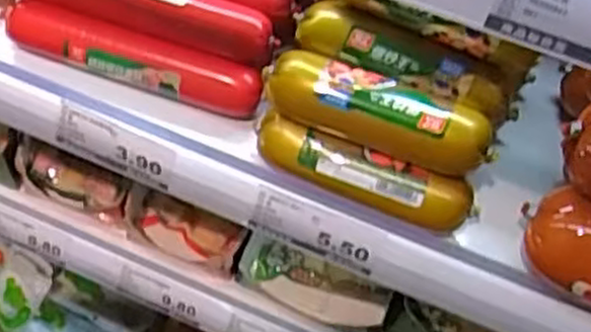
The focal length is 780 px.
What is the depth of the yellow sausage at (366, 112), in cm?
47.1
